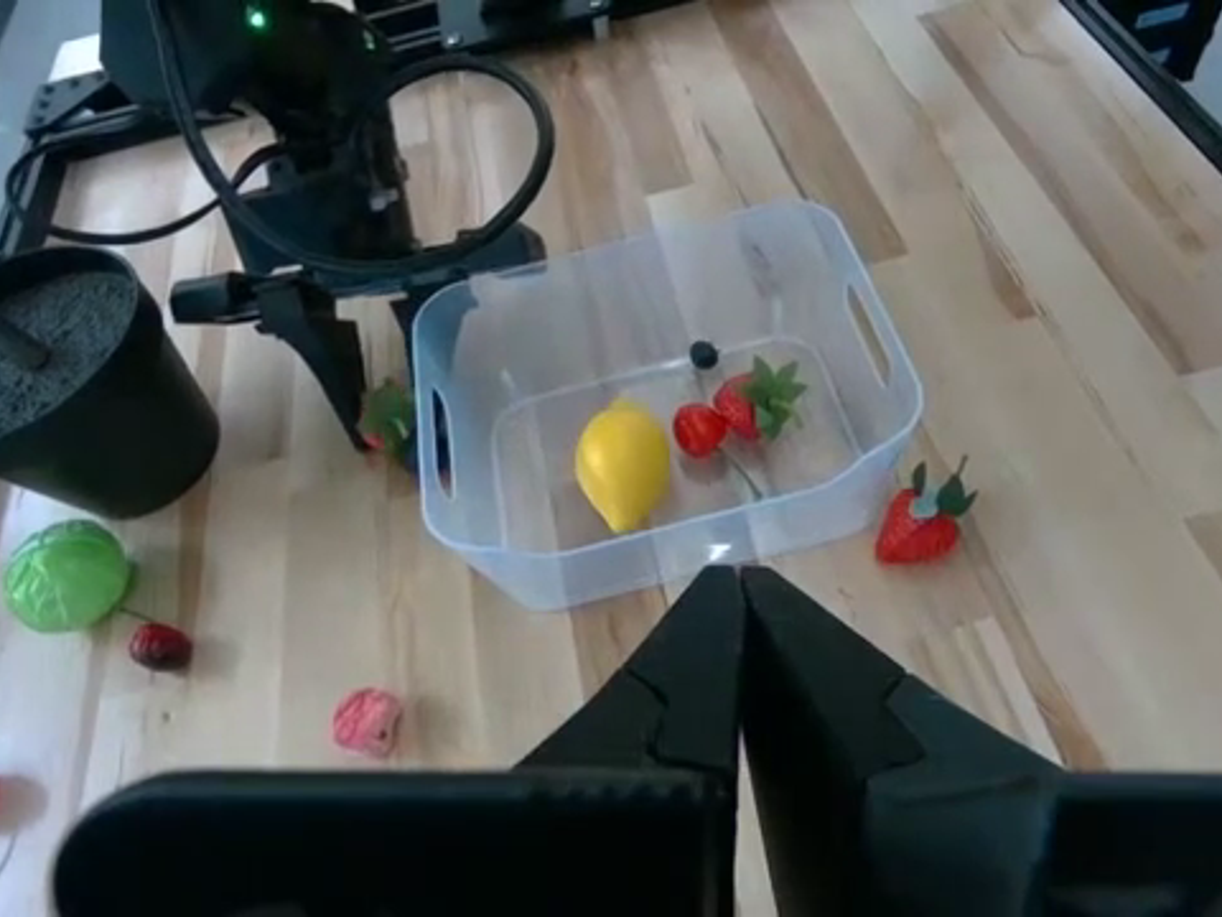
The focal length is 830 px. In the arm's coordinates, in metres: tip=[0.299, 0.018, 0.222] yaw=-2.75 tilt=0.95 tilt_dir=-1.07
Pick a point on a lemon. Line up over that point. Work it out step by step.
Lemon: pixel (622, 464)
Going straight down, the gripper lands at: (799, 869)
Offset right in the image ≈ -0.062 m
Offset up in the image ≈ 0.156 m
Image right, in the arm's axes = (cos(yaw), sin(yaw)) = (cos(-2.75), sin(-2.75)) = (-0.924, -0.382)
Image up, in the arm's axes = (-sin(yaw), cos(yaw)) = (0.382, -0.924)
Move = offset right × image right + offset up × image up = -0.062 × (-0.924, -0.382) + 0.156 × (0.382, -0.924) = (0.117, -0.120) m
Target = tip + move = (0.299, 0.018) + (0.117, -0.120) = (0.416, -0.102) m
Distance to move = √(0.117² + (-0.120)²) = 0.168 m
Already lined up (within 0.02 m)? 0.168 ≥ 0.02, so no
